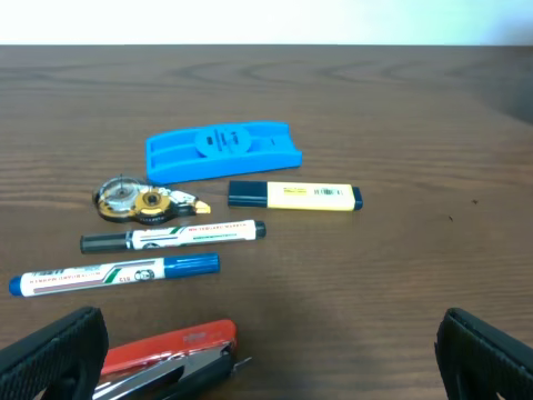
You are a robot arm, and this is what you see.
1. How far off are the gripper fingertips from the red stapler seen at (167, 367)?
Roughly 13.3 centimeters
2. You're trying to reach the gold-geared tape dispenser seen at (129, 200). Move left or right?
Left
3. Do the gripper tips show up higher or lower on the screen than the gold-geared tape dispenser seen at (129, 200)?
Lower
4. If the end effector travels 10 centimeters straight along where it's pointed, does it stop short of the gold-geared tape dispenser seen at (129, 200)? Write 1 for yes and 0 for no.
1
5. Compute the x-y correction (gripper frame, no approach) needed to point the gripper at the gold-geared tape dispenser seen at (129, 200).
11.6 centimeters to the left, then 6.0 centimeters down
